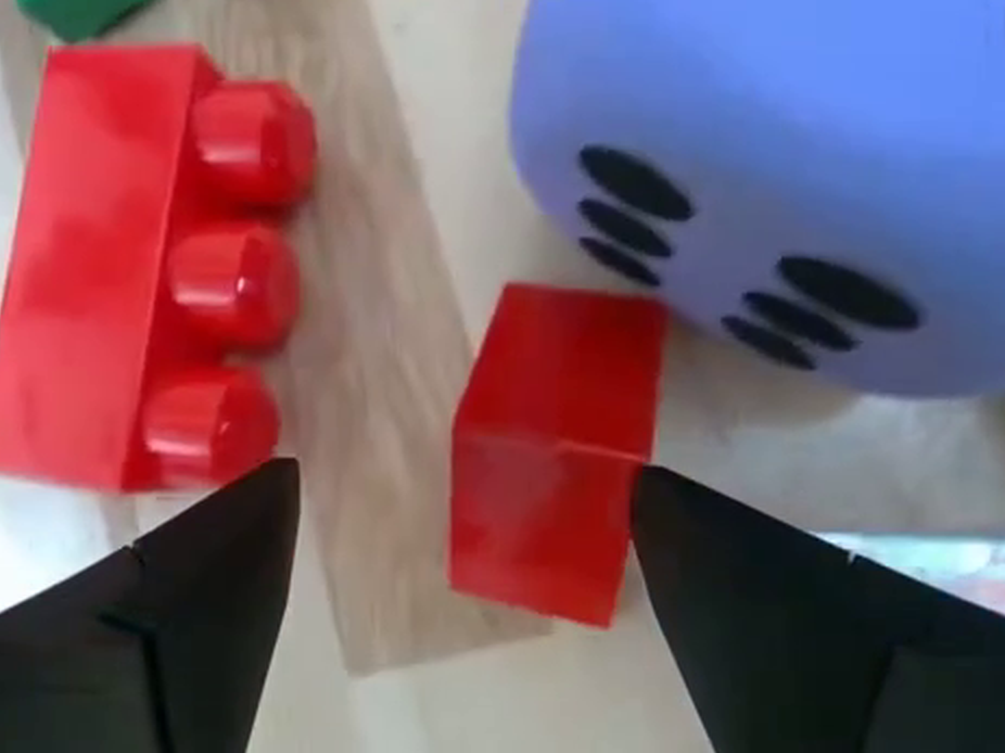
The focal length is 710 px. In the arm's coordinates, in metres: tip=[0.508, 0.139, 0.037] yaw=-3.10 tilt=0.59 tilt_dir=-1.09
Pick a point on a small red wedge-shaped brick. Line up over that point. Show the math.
Small red wedge-shaped brick: pixel (550, 454)
Going straight down, the gripper lands at: (479, 491)
Gap right in the picture ≈ 0.012 m
Gap up in the picture ≈ 0.005 m
Picture right, in the arm's axes = (cos(yaw), sin(yaw)) = (cos(-3.10), sin(-3.10)) = (-0.999, -0.042)
Picture up, in the arm's axes = (-sin(yaw), cos(yaw)) = (0.042, -0.999)
Move = gap right × picture right + gap up × picture up = 0.012 × (-0.999, -0.042) + 0.005 × (0.042, -0.999) = (-0.012, -0.005) m
Target = tip + move = (0.508, 0.139) + (-0.012, -0.005) = (0.496, 0.134) m
Length of the move = √((-0.012)² + (-0.005)²) = 0.013 m
Lined up before the move (within 0.02 m)? 0.013 < 0.02, so yes
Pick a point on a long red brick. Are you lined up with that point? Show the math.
Long red brick: pixel (129, 302)
Going straight down, the gripper lands at: (479, 491)
Gap right in the picture ≈ -0.071 m
Gap up in the picture ≈ 0.038 m
Picture right, in the arm's axes = (cos(yaw), sin(yaw)) = (cos(-3.10), sin(-3.10)) = (-0.999, -0.042)
Picture up, in the arm's axes = (-sin(yaw), cos(yaw)) = (0.042, -0.999)
Move = gap right × picture right + gap up × picture up = -0.071 × (-0.999, -0.042) + 0.038 × (0.042, -0.999) = (0.073, -0.035) m
Target = tip + move = (0.508, 0.139) + (0.073, -0.035) = (0.581, 0.104) m
Length of the move = √(0.073² + (-0.035)²) = 0.081 m
Lined up (within 0.02 m)? 0.081 ≥ 0.02, so no
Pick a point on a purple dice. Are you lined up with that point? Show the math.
Purple dice: pixel (812, 172)
Going straight down, the gripper lands at: (479, 491)
Gap right in the picture ≈ 0.042 m
Gap up in the picture ≈ 0.032 m
Picture right, in the arm's axes = (cos(yaw), sin(yaw)) = (cos(-3.10), sin(-3.10)) = (-0.999, -0.042)
Picture up, in the arm's axes = (-sin(yaw), cos(yaw)) = (0.042, -0.999)
Move = gap right × picture right + gap up × picture up = 0.042 × (-0.999, -0.042) + 0.032 × (0.042, -0.999) = (-0.041, -0.034) m
Target = tip + move = (0.508, 0.139) + (-0.041, -0.034) = (0.467, 0.105) m
Length of the move = √((-0.041)² + (-0.034)²) = 0.053 m
Lined up (within 0.02 m)? 0.053 ≥ 0.02, so no
